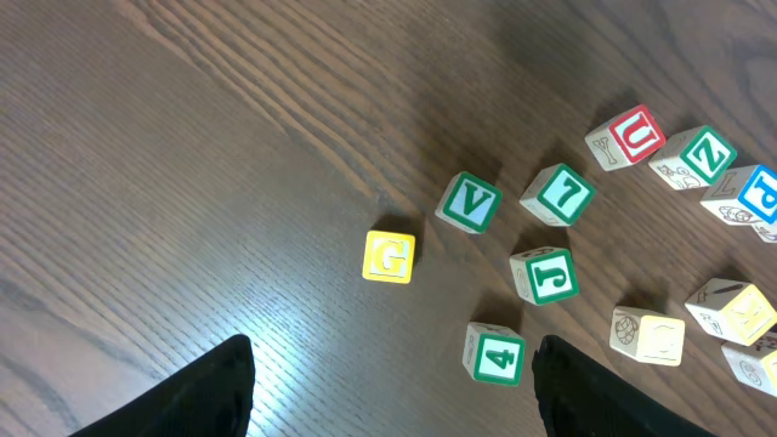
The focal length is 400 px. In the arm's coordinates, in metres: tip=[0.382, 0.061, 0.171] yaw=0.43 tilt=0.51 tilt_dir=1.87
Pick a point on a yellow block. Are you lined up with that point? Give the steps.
Yellow block: at (390, 248)
Spot straight below the gripper: (370, 279)
Error right in the image ≈ 0.011 m
Error up in the image ≈ 0.024 m
Image right, in the arm's axes = (cos(yaw), sin(yaw)) = (cos(0.43), sin(0.43)) = (0.909, 0.417)
Image up, in the arm's axes = (-sin(yaw), cos(yaw)) = (-0.417, 0.909)
Move = error right × image right + error up × image up = 0.011 × (0.909, 0.417) + 0.024 × (-0.417, 0.909) = (0.000, 0.026) m
New position = tip + move = (0.382, 0.061) + (0.000, 0.026) = (0.382, 0.087) m
Length of the move = √(0.000² + 0.026²) = 0.026 m
Lined up (within 0.02 m)? 0.026 ≥ 0.02, so no
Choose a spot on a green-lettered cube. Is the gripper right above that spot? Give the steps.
Green-lettered cube: at (494, 346)
Spot straight below the gripper: (370, 279)
Error right in the image ≈ 0.077 m
Error up in the image ≈ -0.039 m
Image right, in the arm's axes = (cos(yaw), sin(yaw)) = (cos(0.43), sin(0.43)) = (0.909, 0.417)
Image up, in the arm's axes = (-sin(yaw), cos(yaw)) = (-0.417, 0.909)
Move = error right × image right + error up × image up = 0.077 × (0.909, 0.417) + (-0.039) × (-0.417, 0.909) = (0.086, -0.003) m
New position = tip + move = (0.382, 0.061) + (0.086, -0.003) = (0.468, 0.058) m
Length of the move = √(0.086² + (-0.003)²) = 0.086 m
Lined up (within 0.02 m)? 0.086 ≥ 0.02, so no
